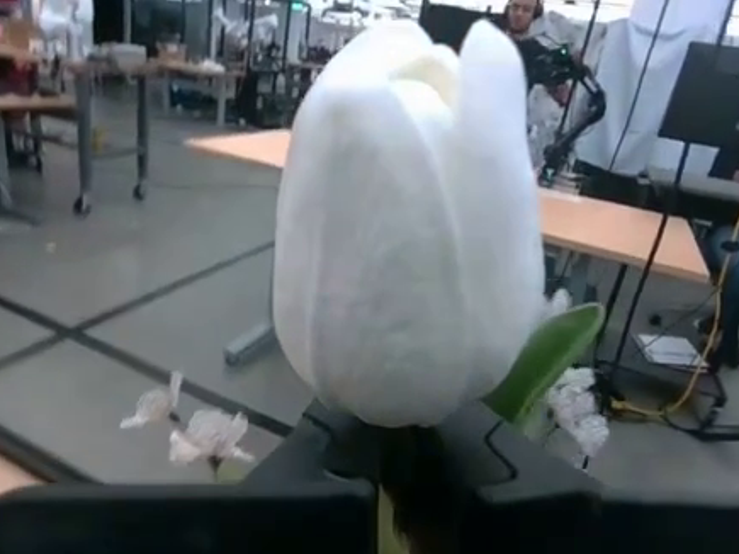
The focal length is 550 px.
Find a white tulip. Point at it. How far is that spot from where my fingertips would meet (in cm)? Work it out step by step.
Where the fingertips would meet: pixel (384, 368), depth: about 10.9 cm
White tulip: pixel (410, 306), depth: about 7.2 cm
Ahead = object depth - fingertip depth = 7.2 - 10.9 = -3.7 cm
Right of the fingertips: about 0.0 cm
Down from the fingertips: about -1.4 cm
Straight-line distance = sqrt(ahead^2 + right^2 + down^2) = sqrt((-3.7)^2 + 0.0^2 + (-1.4)^2) = 4.0 cm
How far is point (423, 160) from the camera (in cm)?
7.0
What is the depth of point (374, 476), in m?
0.061
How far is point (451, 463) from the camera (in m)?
0.064
